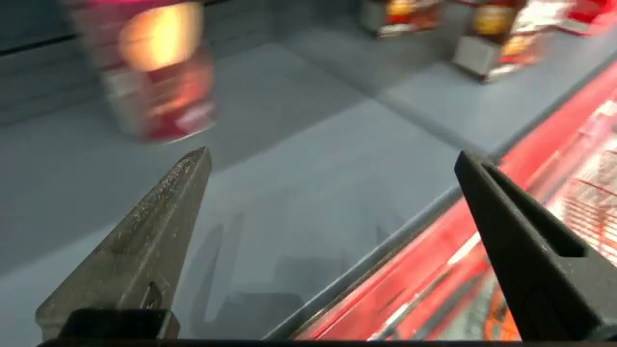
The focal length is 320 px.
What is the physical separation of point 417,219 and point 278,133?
0.13m

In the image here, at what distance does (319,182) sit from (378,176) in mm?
44

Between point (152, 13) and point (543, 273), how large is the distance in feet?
0.73

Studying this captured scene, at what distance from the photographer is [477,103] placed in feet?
0.99

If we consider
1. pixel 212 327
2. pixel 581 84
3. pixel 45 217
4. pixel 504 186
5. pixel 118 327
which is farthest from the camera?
pixel 581 84

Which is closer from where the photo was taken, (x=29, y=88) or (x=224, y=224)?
(x=224, y=224)

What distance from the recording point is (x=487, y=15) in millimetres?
296

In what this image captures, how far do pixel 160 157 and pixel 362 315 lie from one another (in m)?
0.18

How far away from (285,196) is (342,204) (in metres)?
0.04

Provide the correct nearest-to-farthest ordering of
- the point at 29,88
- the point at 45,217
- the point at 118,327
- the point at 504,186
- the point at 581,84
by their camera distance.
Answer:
the point at 118,327 → the point at 504,186 → the point at 45,217 → the point at 29,88 → the point at 581,84

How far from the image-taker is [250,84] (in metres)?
0.31

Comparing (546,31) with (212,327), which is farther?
(546,31)

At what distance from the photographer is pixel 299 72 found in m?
0.33

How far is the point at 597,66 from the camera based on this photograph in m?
0.36

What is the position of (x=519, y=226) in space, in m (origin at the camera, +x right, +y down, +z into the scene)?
(0.057, 0.013, 0.087)

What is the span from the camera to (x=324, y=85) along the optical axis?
31.2cm

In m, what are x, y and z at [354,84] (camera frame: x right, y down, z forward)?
(0.045, -0.095, 0.316)

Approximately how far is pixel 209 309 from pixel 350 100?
0.21 m

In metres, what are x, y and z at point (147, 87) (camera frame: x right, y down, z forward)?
(-0.112, -0.064, 0.219)

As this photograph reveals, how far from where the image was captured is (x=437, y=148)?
0.849 feet

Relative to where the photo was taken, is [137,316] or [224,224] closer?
[137,316]

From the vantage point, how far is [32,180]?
22.3 cm

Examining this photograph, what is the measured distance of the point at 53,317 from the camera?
0.06 meters
